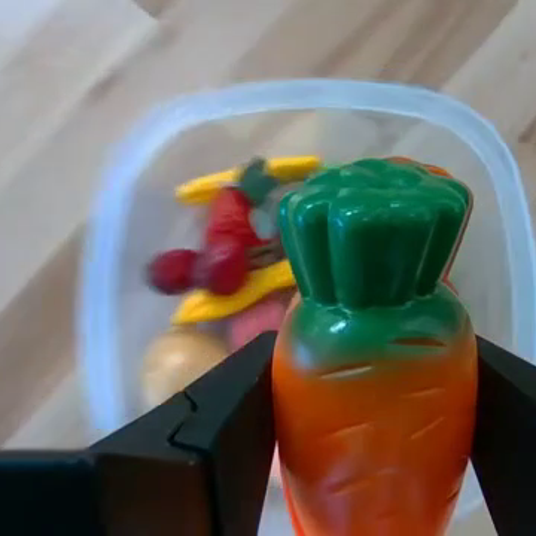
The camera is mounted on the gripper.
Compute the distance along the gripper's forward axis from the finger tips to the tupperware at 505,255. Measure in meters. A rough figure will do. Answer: Roughly 0.12 m
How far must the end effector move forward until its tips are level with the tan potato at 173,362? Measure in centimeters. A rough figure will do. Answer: Roughly 6 cm
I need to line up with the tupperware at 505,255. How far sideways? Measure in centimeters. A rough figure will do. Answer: 7 cm to the right
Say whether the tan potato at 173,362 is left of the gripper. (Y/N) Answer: Y
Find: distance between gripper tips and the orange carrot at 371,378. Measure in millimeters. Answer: Roughly 35 mm
